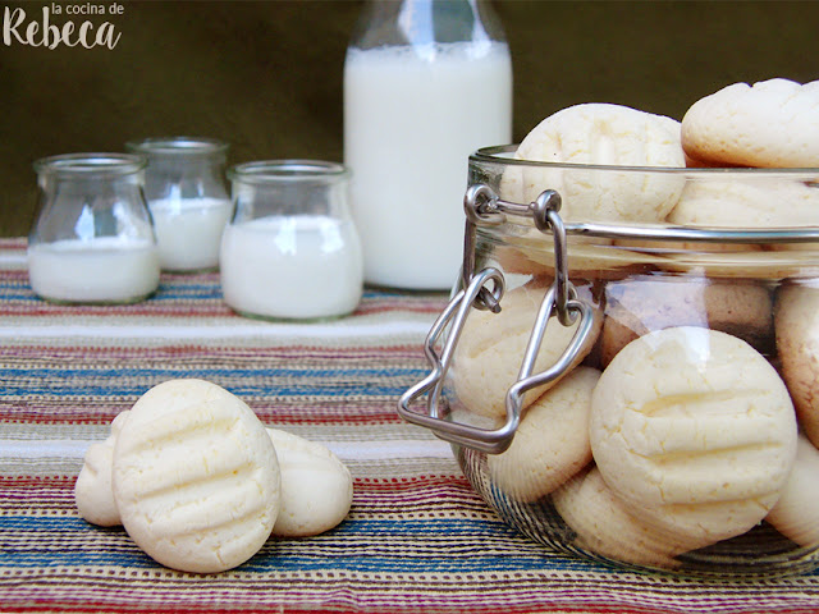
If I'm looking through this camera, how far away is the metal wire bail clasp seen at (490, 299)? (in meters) 0.419m.
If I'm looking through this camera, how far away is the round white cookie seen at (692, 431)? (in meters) 0.391m.
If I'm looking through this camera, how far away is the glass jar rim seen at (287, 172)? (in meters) 0.648m.
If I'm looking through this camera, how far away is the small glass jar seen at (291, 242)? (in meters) 0.625m.
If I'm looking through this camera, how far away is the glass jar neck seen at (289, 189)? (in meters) 0.630m.
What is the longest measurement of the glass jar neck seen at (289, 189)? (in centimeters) 4.6cm.
